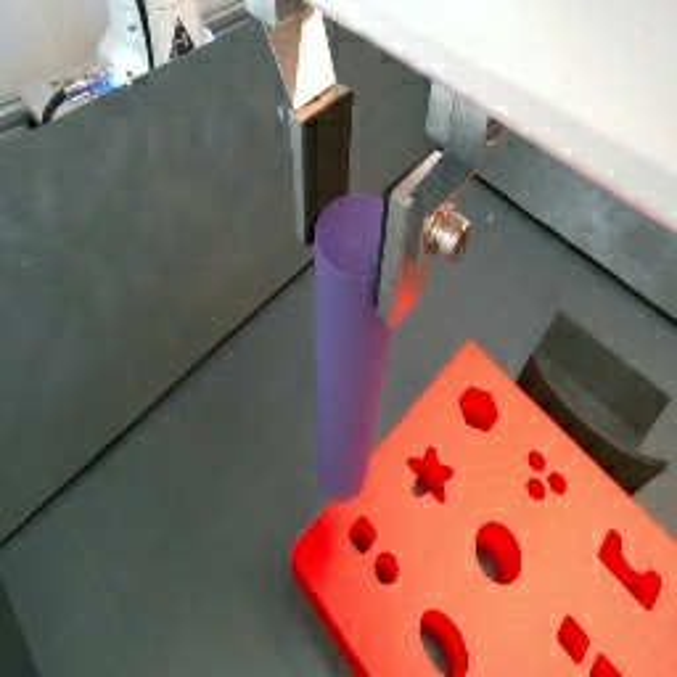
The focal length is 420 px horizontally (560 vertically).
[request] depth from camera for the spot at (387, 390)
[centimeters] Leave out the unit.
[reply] 43.1
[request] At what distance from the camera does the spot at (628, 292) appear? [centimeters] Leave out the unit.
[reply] 51.5
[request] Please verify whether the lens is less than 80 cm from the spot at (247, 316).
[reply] Yes.
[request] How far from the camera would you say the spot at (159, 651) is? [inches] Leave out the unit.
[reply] 12.4
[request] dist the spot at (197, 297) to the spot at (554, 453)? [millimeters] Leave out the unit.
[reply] 352
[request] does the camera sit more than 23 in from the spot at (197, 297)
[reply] No.
